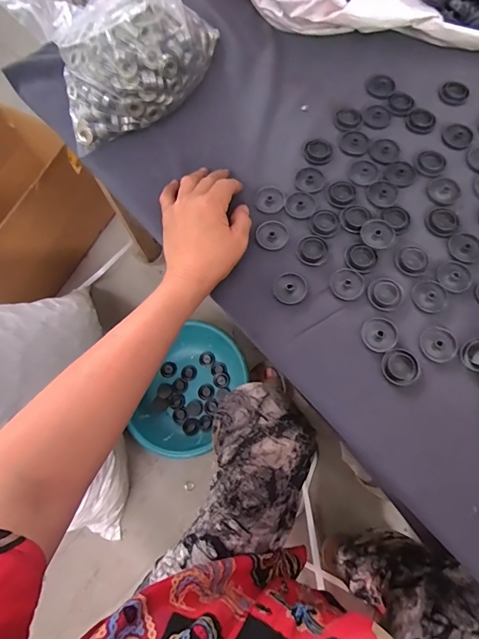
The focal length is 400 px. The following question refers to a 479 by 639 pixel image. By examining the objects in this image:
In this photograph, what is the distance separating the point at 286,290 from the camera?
0.401 metres

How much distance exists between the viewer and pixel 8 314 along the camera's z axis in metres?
0.666

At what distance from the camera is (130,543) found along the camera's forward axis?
769 mm

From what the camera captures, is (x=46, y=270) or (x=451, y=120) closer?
(x=451, y=120)

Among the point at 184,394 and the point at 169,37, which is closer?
the point at 169,37

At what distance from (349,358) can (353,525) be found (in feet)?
1.720

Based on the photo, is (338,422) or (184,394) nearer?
(338,422)

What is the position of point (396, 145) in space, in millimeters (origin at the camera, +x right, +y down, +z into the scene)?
(181, -200, 454)

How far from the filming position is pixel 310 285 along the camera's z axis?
402mm

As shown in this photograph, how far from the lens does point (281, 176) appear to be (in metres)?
0.449

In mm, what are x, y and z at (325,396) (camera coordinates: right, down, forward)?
(81, 72, 370)

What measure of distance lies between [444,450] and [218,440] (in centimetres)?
22.4

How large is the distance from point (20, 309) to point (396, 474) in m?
0.652

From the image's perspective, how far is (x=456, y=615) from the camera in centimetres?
38.0

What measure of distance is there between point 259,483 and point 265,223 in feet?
0.882

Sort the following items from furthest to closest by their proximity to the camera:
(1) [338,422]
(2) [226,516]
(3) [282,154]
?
(3) [282,154]
(2) [226,516]
(1) [338,422]

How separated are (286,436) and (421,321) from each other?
0.175 metres

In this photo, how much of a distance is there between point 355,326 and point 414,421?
3.96 inches

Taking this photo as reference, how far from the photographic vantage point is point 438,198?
430 millimetres

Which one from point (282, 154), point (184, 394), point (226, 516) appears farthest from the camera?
point (184, 394)

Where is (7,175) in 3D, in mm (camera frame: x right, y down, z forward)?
(-599, -372, 1021)

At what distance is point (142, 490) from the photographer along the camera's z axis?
0.797 m

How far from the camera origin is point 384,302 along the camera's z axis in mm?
393
